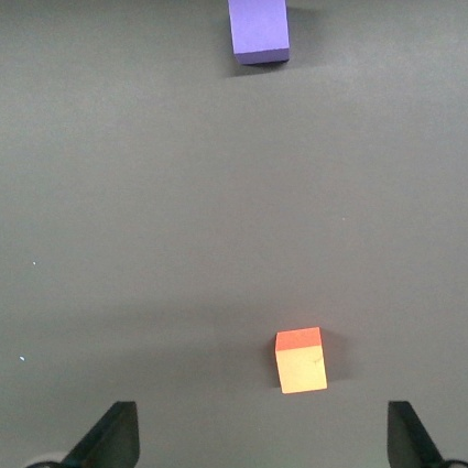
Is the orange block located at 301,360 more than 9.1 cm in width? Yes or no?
No.
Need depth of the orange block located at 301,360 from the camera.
Roughly 552 mm from the viewpoint.
